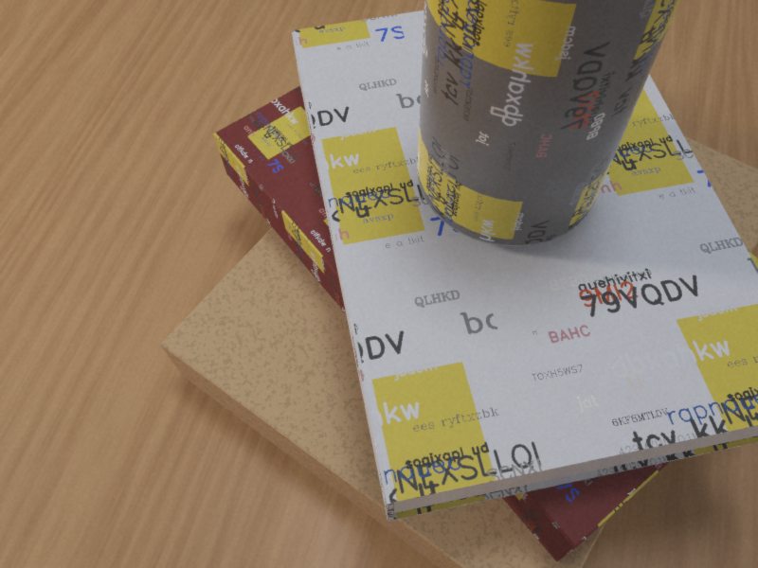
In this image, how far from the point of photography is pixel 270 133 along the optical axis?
304mm

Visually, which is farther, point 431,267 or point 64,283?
point 64,283

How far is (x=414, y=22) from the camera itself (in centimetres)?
29.9

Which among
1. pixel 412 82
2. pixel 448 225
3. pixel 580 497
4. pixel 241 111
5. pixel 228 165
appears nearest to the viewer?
pixel 580 497

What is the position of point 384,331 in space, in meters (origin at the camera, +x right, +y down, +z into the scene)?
(0.002, 0.016, 0.225)

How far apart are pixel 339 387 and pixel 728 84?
0.30m

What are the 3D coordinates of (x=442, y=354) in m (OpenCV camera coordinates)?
(0.021, 0.023, 0.221)

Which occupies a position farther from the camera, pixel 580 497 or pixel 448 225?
pixel 448 225

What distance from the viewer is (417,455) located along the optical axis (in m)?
0.20

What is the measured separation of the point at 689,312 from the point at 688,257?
22mm

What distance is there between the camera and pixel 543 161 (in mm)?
196

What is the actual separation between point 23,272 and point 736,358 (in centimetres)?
32.3

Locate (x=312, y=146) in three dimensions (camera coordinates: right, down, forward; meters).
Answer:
(-0.029, -0.060, 0.300)

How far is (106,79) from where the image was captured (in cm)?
41.5

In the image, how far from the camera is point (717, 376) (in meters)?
0.21

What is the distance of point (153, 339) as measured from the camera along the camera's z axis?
0.33 m

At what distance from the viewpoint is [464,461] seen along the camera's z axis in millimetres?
204

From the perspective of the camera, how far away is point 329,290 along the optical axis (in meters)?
0.29

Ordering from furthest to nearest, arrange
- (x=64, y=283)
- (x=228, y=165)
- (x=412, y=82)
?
(x=64, y=283) → (x=228, y=165) → (x=412, y=82)

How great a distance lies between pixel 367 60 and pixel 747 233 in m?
0.19

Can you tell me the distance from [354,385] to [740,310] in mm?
142

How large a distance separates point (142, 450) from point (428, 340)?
0.503 feet
